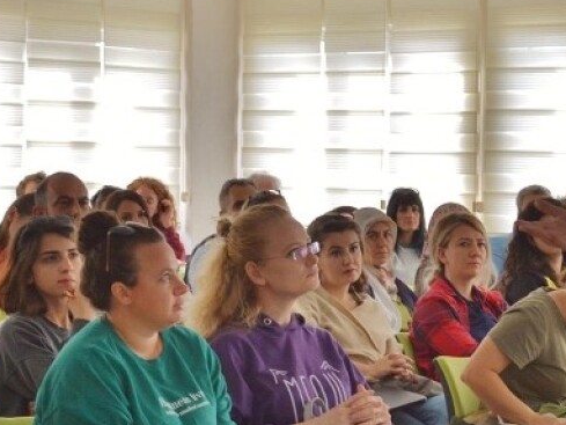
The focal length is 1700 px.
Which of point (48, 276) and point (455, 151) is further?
point (455, 151)

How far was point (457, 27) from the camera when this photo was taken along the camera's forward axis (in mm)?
10986

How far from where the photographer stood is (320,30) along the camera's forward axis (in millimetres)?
11741

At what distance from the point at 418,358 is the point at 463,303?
31 cm

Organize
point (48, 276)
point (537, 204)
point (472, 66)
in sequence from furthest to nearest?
point (472, 66) > point (48, 276) > point (537, 204)

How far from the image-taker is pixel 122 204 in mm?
7365

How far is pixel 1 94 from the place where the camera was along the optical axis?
10938 millimetres

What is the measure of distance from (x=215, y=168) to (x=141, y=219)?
495cm

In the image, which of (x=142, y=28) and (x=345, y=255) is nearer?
(x=345, y=255)

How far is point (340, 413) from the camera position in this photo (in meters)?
4.02

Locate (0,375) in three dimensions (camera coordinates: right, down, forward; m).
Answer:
(-0.78, 0.45, 4.74)

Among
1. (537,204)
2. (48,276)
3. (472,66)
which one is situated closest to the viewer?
(537,204)

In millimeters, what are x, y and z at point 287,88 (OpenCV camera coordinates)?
(35, -864, 11973)

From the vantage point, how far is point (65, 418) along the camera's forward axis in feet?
11.9

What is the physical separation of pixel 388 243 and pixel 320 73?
4.40 meters

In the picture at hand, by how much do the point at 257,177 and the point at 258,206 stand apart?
530cm

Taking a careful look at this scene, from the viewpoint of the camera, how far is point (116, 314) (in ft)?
12.5

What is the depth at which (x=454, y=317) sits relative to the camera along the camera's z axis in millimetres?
6010

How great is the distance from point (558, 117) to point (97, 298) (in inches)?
275

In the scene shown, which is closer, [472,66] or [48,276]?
[48,276]

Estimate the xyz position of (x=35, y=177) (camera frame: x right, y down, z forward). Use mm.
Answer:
(-1409, -195, 9840)

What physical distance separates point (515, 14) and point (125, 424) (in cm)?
745

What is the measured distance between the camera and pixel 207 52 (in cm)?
1207
